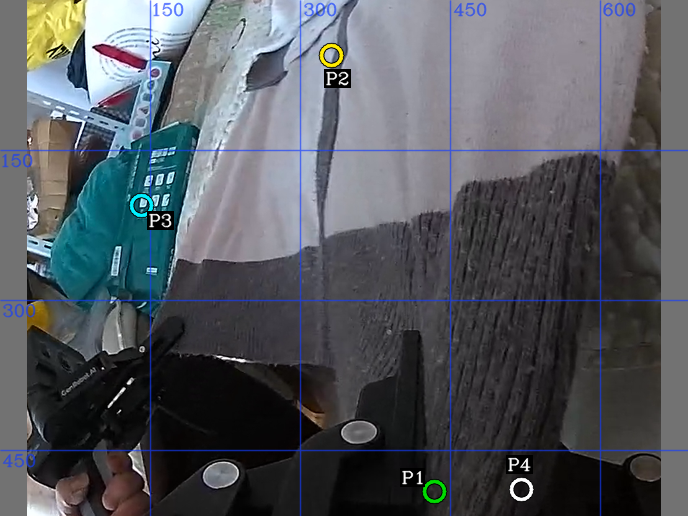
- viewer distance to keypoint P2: 12.2 inches
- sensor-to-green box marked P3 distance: 30.7 inches
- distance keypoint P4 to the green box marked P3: 33.0 inches
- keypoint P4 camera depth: 2.7 inches
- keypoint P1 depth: 3.1 inches
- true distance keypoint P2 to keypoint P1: 12.1 inches
